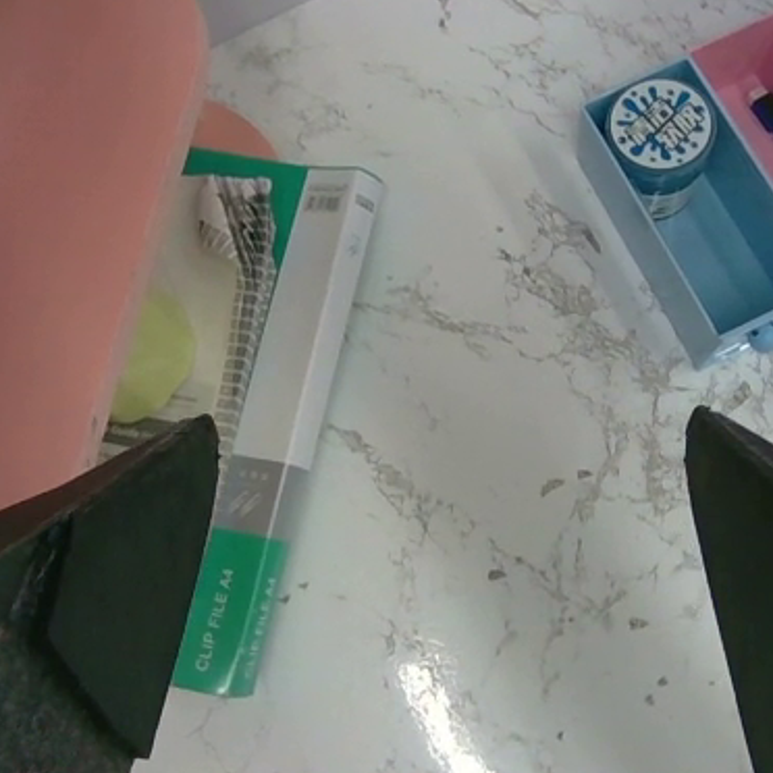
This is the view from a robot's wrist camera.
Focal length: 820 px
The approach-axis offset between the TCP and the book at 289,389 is 195 mm.
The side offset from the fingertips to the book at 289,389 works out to 95 mm left.
